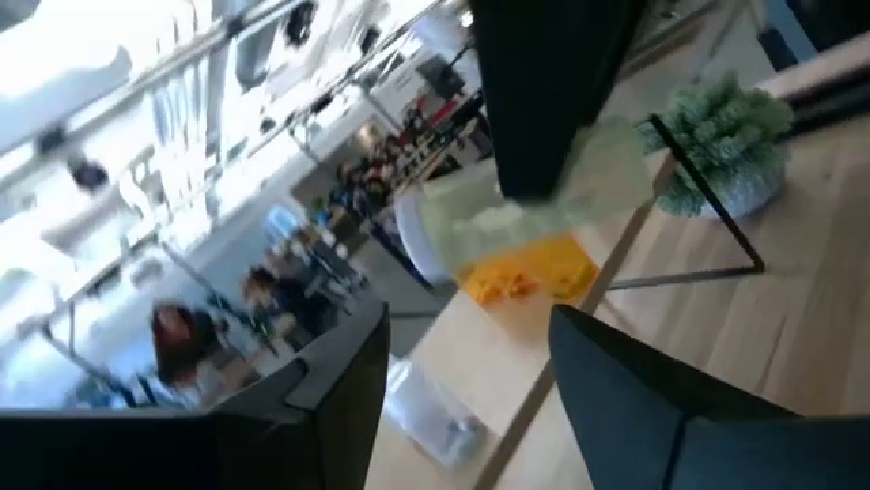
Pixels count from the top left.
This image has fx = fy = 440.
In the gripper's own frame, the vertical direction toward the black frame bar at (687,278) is down.
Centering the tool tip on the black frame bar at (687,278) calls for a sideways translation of 24.8 centimetres to the right.
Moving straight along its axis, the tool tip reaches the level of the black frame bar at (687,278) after 32.3 centimetres.
